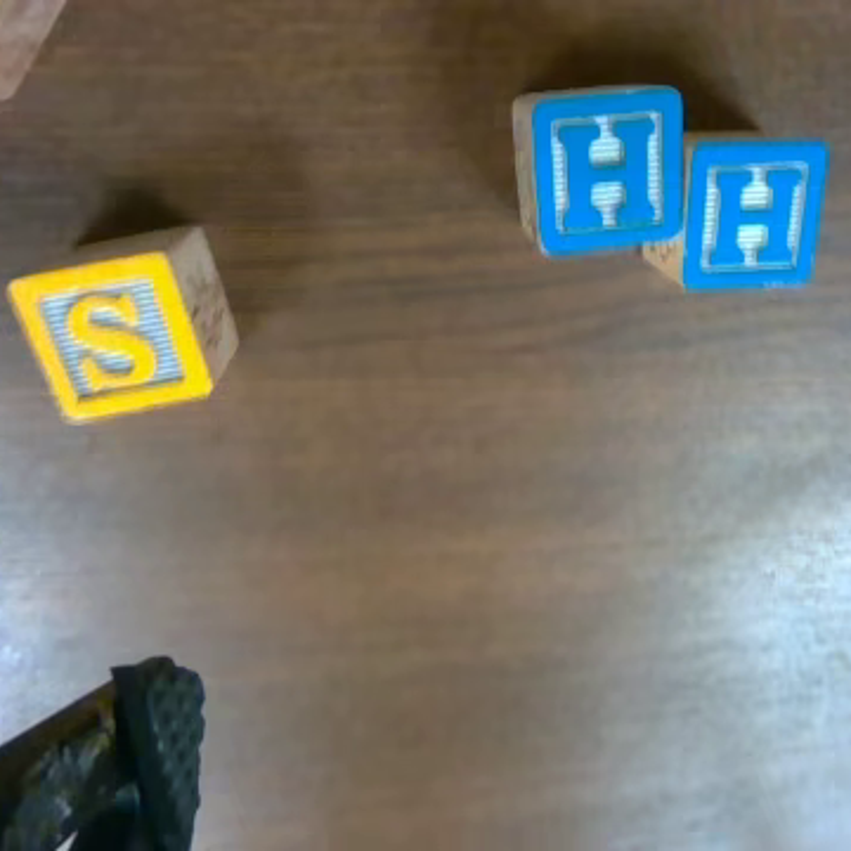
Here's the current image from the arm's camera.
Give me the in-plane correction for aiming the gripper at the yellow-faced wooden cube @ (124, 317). 3.2 inches to the left and 1.0 inches up.
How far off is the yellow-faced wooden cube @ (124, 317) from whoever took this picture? Roughly 6.0 inches from the viewpoint.
